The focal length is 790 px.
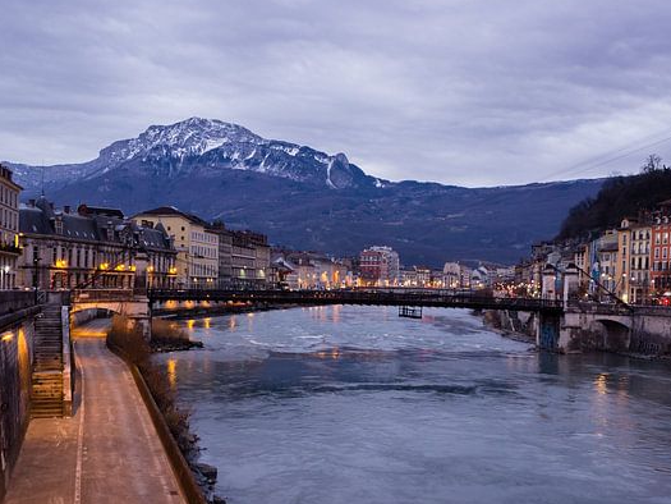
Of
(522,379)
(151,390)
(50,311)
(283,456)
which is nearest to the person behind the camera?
(283,456)

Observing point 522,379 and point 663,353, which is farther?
point 663,353

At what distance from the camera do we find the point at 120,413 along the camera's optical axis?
1235 inches

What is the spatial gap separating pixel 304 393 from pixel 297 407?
506cm

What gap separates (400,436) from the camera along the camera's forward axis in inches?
1433

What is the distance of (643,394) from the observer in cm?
4957

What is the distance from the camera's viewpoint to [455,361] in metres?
69.2

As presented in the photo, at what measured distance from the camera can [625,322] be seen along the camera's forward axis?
77.6 m

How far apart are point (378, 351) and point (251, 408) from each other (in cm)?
3601

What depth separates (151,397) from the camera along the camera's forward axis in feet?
110

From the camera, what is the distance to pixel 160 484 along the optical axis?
71.7ft

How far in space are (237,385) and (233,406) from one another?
7490 millimetres

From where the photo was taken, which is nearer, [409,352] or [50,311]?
[50,311]

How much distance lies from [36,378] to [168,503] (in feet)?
49.0

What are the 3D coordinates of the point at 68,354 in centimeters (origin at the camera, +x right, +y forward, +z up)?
(-1242, 3687, -480)

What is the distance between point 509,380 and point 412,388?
8647mm

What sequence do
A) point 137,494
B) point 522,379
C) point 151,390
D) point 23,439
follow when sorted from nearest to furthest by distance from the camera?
point 137,494 < point 23,439 < point 151,390 < point 522,379

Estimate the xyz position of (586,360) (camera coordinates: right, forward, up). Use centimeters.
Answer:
(2315, 7207, -999)

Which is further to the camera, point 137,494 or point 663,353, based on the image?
point 663,353

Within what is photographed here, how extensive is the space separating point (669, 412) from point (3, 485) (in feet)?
116

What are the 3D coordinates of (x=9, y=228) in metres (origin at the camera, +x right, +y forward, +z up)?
(-31.32, 76.63, 2.24)

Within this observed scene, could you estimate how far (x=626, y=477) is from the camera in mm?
29468

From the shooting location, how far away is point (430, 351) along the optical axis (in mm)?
78824
